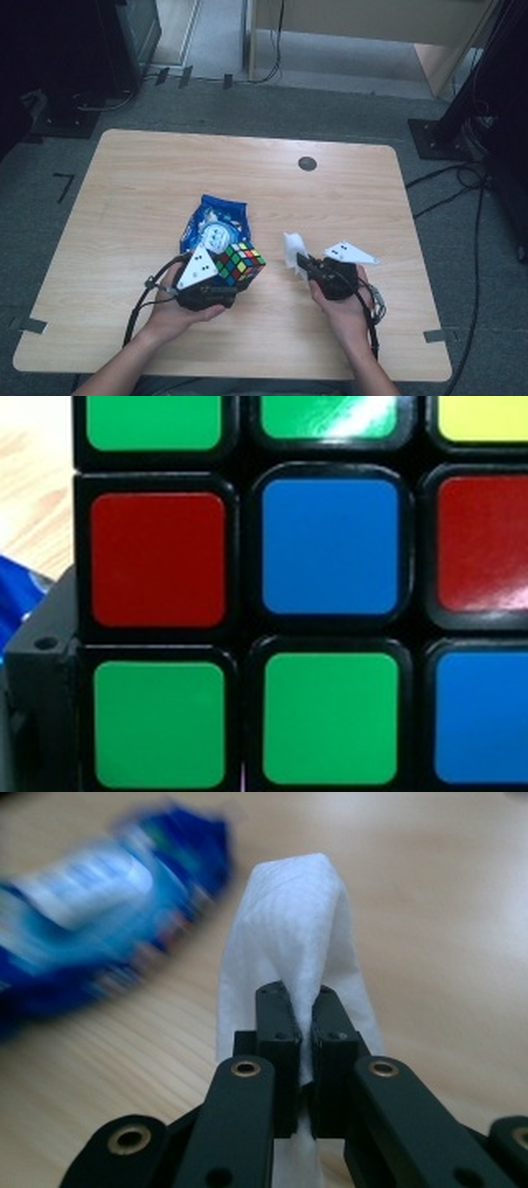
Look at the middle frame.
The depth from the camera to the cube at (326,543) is 7.1 centimeters.
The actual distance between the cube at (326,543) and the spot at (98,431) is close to 3.2 centimeters.
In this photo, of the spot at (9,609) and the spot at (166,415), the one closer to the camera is the spot at (166,415).
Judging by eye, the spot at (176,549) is 7.1 centimeters from the camera.
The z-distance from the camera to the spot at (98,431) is 7.0 centimeters.
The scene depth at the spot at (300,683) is 7.2 centimeters.
